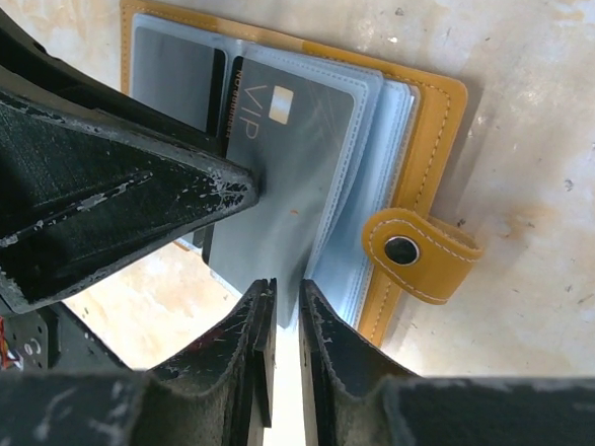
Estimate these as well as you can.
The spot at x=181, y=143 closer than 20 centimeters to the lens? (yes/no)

Yes

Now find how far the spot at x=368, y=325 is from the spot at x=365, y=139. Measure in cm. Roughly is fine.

About 7 centimeters

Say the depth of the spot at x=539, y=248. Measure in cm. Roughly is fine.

About 13 centimeters

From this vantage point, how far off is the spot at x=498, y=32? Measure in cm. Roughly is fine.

About 12 centimeters

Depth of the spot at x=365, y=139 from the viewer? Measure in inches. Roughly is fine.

About 5 inches

